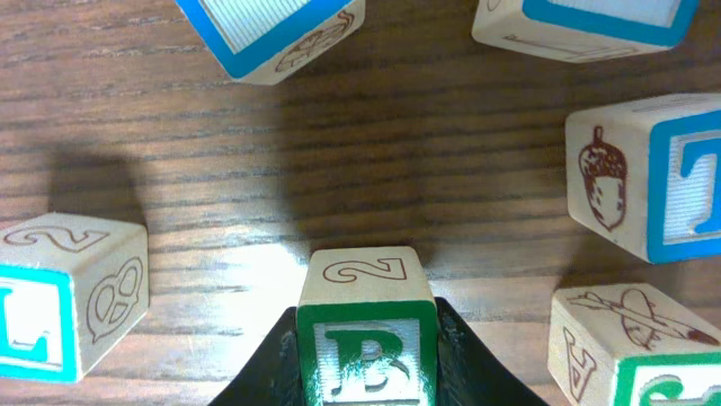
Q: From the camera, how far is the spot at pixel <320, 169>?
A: 10.2 centimetres
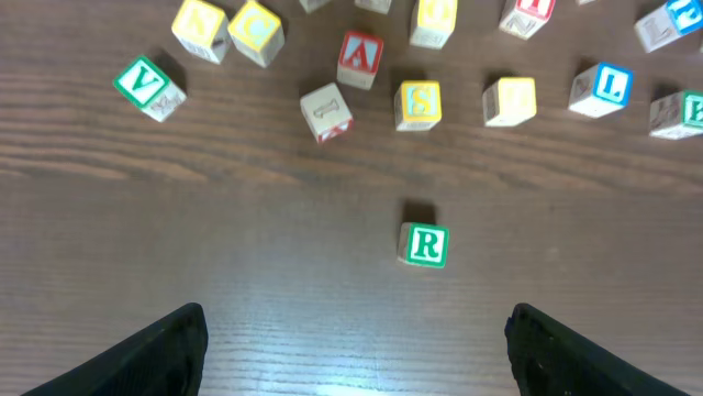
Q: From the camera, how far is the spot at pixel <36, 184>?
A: 27.1 centimetres
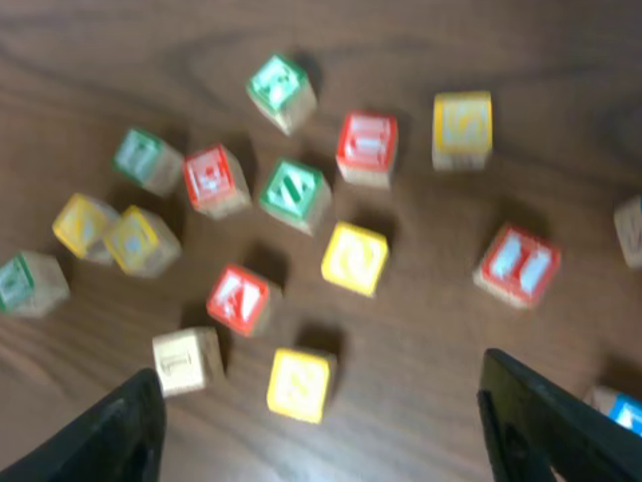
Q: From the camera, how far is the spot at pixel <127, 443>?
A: 7.9 centimetres
